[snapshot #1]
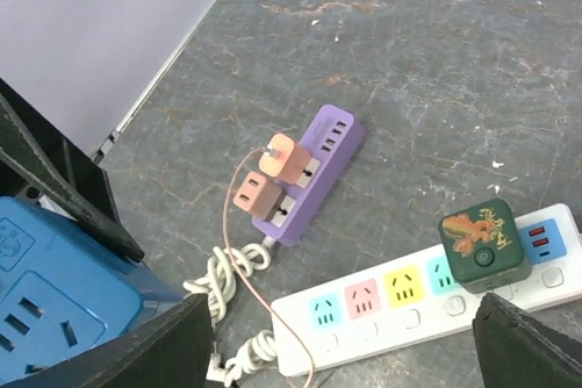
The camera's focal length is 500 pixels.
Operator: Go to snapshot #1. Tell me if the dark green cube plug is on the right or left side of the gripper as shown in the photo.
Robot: Right.
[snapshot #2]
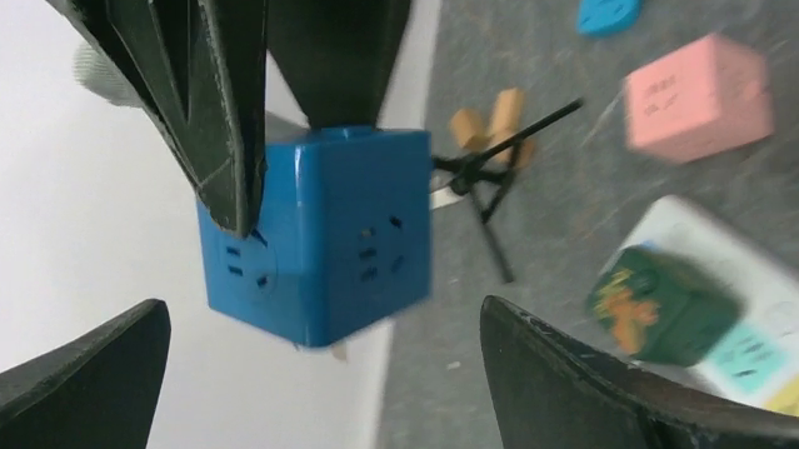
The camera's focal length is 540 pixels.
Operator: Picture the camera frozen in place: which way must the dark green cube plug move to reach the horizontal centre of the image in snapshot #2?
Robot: Left.
